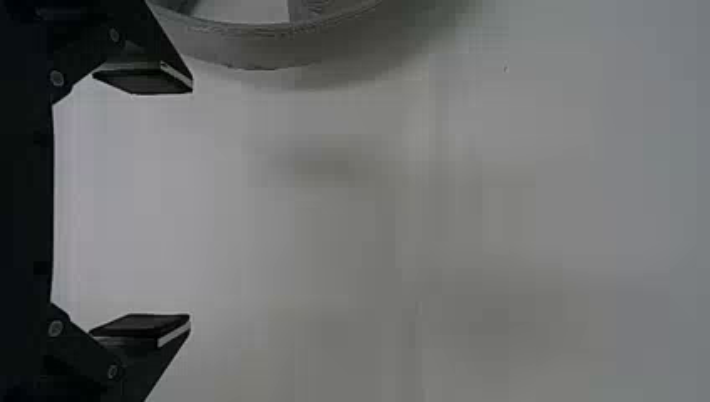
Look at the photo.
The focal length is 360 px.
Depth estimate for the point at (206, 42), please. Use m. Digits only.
0.193
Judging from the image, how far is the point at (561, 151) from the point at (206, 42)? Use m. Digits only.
0.226
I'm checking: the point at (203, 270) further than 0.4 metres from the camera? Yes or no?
no
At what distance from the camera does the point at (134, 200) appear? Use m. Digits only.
0.236
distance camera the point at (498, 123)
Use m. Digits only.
0.237
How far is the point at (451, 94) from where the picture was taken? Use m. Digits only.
0.237
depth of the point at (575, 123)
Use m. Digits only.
0.237
